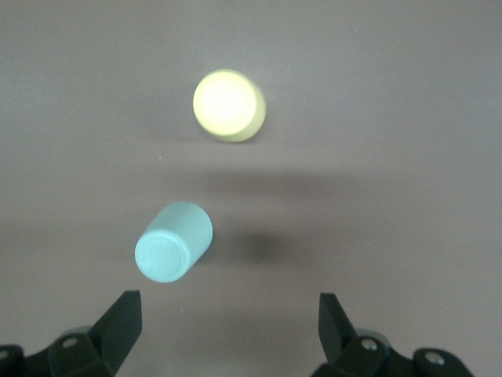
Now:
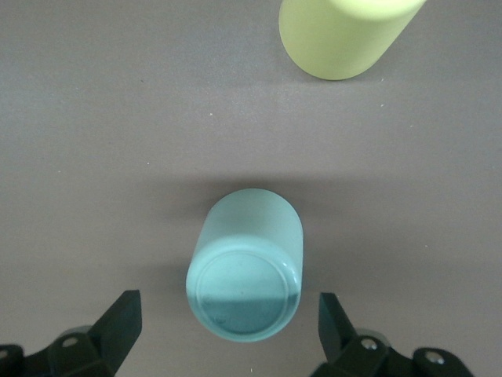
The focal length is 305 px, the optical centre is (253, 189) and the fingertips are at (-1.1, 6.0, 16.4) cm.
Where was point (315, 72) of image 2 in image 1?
[220, 139]
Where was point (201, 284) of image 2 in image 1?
[142, 250]
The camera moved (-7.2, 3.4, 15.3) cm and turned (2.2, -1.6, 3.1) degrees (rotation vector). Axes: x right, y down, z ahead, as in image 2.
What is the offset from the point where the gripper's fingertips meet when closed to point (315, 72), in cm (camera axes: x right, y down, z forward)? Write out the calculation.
Match in image 1: (220, 139)
Lens distortion: small
Corrected for the turn = (220, 139) rotated by (-2.2, 1.6, -3.1) degrees = (226, 153)
Shift in x = 226 − 315 = -89 px
Pixels from centre = 226 − 253 = -27 px
Depth = (focal length × move right − pixels from centre × move ahead) / shift = (305 × (-7.2) − (-27) × 15.3) / (-89) = (-2196 − (-413.1)) / (-89) = -1782.9 / (-89) = 20.0 cm
Right of the camera = (x − centre x) × depth / focal length = (315 − 253) × 20.0 / 305 = 4.1 cm
Down from the camera = (y − centre y) × depth / focal length = (72 − 189) × 20.0 / 305 = -7.7 cm
From the fingertips = (right, down, depth) − fingertips = (4.1, -7.7, 20.0) − (-1.1, 6.0, 16.4) = (5.2, -13.7, 3.6) cm
If I closed now, would that point be between the fingertips? no
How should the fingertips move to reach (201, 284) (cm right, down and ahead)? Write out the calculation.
Match in image 1: (142, 250)
Lens distortion: small
Corrected for the turn = (142, 250) rotated by (-2.2, 1.6, -3.1) degrees = (154, 267)
Shift in x = 154 − 201 = -47 px
Pixels from centre = 154 − 253 = -99 px
Depth = (focal length × move right − pixels from centre × move ahead) / shift = (305 × (-7.2) − (-99) × 15.3) / (-47) = (-2196 − (-1514.7)) / (-47) = -681.3 / (-47) = 14.5 cm
Right of the camera = (x − centre x) × depth / focal length = (201 − 253) × 14.5 / 305 = -2.5 cm
Down from the camera = (y − centre y) × depth / focal length = (284 − 189) × 14.5 / 305 = 4.5 cm
From the fingertips = (right, down, depth) − fingertips = (-2.5, 4.5, 14.5) − (-1.1, 6.0, 16.4) = (-1.4, -1.5, -1.9) cm
If I closed now, would that point be between the fingertips? maybe
